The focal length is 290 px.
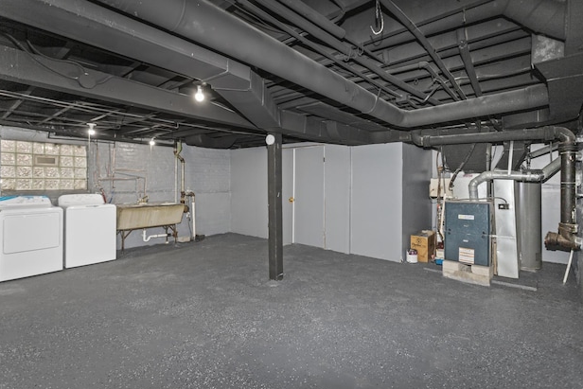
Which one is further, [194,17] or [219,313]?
[219,313]

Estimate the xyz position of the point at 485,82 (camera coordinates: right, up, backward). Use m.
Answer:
(2.00, 1.15, -3.02)

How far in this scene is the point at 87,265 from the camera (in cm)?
474

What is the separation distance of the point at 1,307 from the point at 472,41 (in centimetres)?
501

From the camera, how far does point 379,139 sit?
4.96 metres

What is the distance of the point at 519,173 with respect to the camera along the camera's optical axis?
413cm

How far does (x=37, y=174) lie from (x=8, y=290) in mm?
2143

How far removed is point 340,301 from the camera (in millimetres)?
3264

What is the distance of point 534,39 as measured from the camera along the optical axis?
171 centimetres

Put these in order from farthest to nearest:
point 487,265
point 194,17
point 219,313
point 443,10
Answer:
point 487,265 → point 219,313 → point 443,10 → point 194,17

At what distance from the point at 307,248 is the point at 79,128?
464 cm

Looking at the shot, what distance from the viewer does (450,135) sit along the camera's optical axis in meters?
4.31

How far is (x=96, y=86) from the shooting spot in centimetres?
239

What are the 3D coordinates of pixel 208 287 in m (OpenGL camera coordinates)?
(-1.05, -1.17, -3.73)

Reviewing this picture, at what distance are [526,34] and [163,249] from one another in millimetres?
6051

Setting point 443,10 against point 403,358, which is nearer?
point 443,10

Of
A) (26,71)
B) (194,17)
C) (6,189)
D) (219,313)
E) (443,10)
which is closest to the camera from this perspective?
(194,17)

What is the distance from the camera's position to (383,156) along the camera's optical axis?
506 centimetres

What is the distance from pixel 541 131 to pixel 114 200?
7.05 meters

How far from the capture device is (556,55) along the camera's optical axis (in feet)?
5.50

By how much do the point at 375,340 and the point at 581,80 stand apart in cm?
240

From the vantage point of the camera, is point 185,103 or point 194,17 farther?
point 185,103

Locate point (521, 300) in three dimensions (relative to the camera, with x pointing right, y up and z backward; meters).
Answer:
(2.59, -1.19, -3.30)
